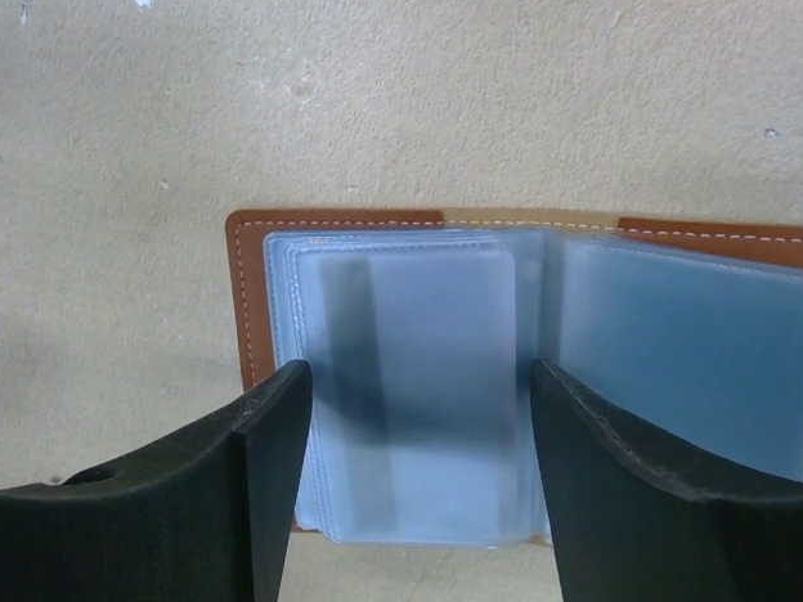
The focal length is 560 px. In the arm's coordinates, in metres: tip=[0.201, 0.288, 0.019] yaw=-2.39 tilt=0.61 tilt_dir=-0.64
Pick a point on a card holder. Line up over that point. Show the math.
Card holder: at (421, 311)
Spot straight below the gripper: (420, 370)
Offset right in the picture ≈ 0.001 m
Offset up in the picture ≈ 0.017 m
Picture right, in the arm's axes = (cos(yaw), sin(yaw)) = (cos(-2.39), sin(-2.39)) = (-0.731, -0.683)
Picture up, in the arm's axes = (-sin(yaw), cos(yaw)) = (0.683, -0.731)
Move = offset right × picture right + offset up × picture up = 0.001 × (-0.731, -0.683) + 0.017 × (0.683, -0.731) = (0.011, -0.013) m
New position = tip + move = (0.201, 0.288) + (0.011, -0.013) = (0.212, 0.275) m
Length of the move = √(0.011² + (-0.013)²) = 0.017 m
Lined up to begin with (within 0.02 m)? 0.017 < 0.02, so yes
